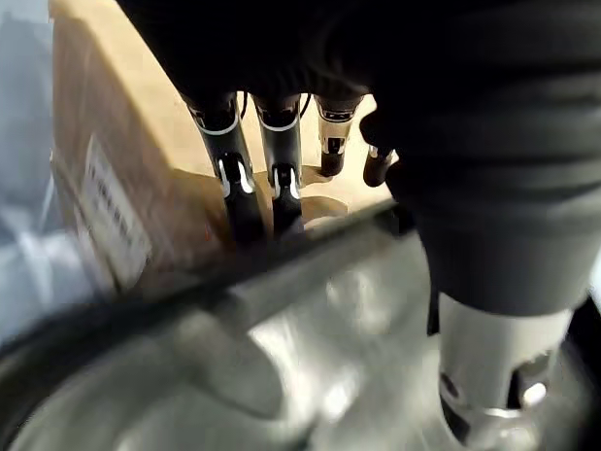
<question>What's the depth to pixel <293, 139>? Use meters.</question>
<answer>Around 0.132 meters.</answer>
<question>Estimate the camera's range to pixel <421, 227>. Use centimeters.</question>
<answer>Somewhere near 6.6 centimeters.</answer>
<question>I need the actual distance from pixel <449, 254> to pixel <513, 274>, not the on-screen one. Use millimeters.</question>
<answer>The distance is about 11 millimeters.</answer>
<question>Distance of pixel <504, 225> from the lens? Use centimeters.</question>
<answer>I'd say 5.2 centimeters.</answer>
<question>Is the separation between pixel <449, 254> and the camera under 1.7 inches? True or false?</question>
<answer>false</answer>
